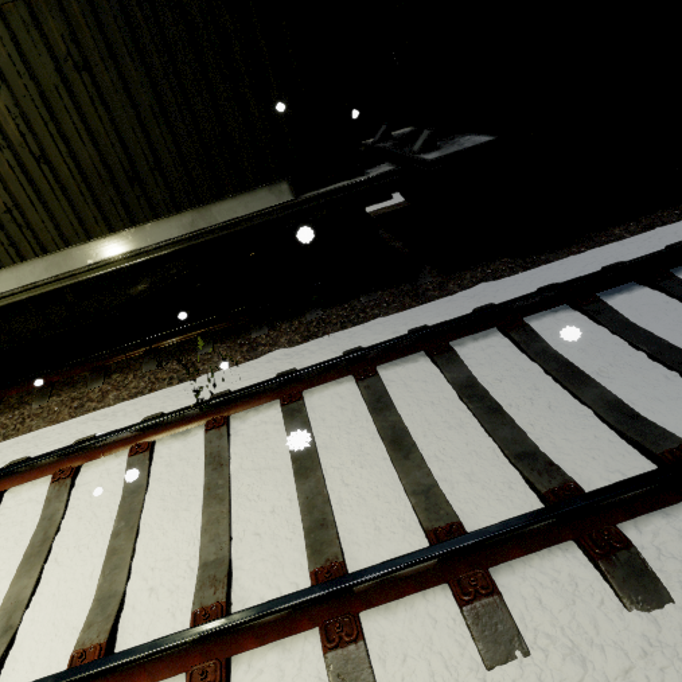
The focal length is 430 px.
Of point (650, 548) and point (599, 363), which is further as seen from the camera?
point (599, 363)

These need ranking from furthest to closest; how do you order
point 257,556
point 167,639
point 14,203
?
point 14,203 → point 257,556 → point 167,639

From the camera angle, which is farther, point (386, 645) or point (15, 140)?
point (15, 140)

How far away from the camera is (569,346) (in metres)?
4.08

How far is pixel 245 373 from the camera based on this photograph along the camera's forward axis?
198 inches

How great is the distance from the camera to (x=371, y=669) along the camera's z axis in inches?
90.5

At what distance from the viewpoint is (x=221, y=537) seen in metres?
3.14

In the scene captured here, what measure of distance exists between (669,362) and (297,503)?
311 cm

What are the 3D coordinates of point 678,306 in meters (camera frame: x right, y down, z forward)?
(3.08, -0.34, 4.21)

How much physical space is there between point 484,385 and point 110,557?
10.8 feet

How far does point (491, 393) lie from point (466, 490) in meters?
1.00

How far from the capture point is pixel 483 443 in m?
3.39

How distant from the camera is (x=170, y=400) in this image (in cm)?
495

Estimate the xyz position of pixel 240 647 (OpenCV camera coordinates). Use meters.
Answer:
(-0.57, 1.69, 2.44)

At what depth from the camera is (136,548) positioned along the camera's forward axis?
10.7 feet

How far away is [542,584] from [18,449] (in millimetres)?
5369

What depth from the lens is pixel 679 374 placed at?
11.6ft

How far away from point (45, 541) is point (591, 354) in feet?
16.0

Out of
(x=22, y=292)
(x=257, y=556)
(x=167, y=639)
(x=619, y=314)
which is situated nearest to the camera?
(x=167, y=639)

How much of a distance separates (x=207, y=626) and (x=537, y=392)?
290 cm

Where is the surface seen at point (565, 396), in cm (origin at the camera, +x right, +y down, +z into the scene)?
(178, 43, 362)

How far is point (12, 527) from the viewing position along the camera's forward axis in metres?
3.70

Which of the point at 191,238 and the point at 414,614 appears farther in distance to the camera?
the point at 191,238
